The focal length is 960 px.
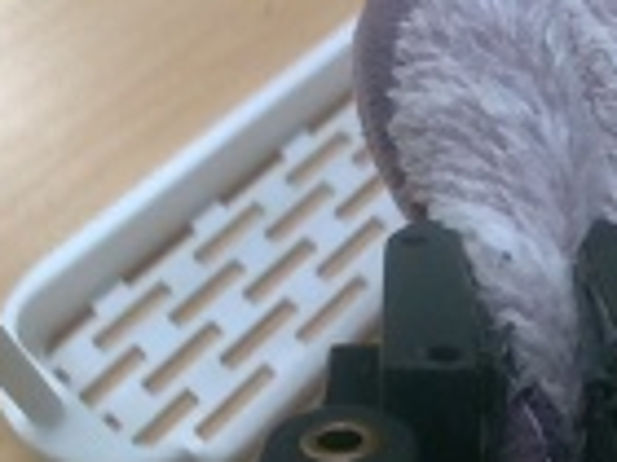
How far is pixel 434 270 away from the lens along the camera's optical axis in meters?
0.093

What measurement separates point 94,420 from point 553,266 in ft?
0.439

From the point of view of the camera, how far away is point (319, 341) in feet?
0.738

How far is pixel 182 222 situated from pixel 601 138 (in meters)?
0.148

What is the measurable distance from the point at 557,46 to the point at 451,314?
0.159 feet

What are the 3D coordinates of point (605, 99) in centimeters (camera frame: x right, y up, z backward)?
(4.0, 1.8, -12.5)

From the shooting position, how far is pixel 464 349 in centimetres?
8.2

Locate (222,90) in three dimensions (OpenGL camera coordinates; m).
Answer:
(-0.023, 0.039, -0.283)

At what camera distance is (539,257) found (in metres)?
0.099

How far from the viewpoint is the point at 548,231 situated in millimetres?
102

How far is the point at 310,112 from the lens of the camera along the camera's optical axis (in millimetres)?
269

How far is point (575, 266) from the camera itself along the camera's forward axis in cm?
10.0

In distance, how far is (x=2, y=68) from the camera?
30.0 centimetres

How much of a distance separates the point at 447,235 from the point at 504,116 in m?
0.016

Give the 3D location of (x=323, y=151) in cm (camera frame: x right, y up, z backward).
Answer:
(0.5, 2.1, -26.2)

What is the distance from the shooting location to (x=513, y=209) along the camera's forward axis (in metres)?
0.101
